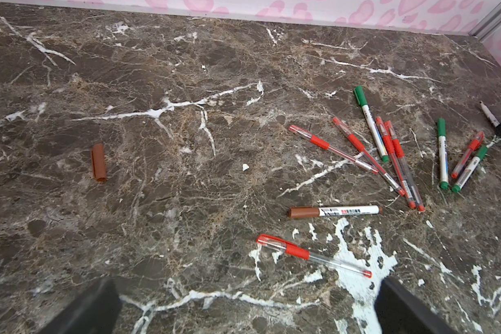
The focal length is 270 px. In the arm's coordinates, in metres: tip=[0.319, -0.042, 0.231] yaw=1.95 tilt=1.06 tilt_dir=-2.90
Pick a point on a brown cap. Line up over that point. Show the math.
Brown cap: at (299, 212)
Where the gripper would land: (187, 317)
Error right in the image ≈ 0.130 m
Error up in the image ≈ 0.107 m
Image right, in the arm's axes = (cos(yaw), sin(yaw)) = (cos(1.95), sin(1.95)) = (-0.370, 0.929)
Image up, in the arm's axes = (-sin(yaw), cos(yaw)) = (-0.929, -0.370)
Move = error right · image right + error up · image up = 0.130 · (-0.370, 0.929) + 0.107 · (-0.929, -0.370) = (-0.148, 0.081) m
Goal = tip + move = (0.319, -0.042) + (-0.148, 0.081) = (0.171, 0.039) m
Length of the move = √((-0.148)² + 0.081²) = 0.169 m
Already lined up (within 0.02 m)? 0.169 ≥ 0.02, so no
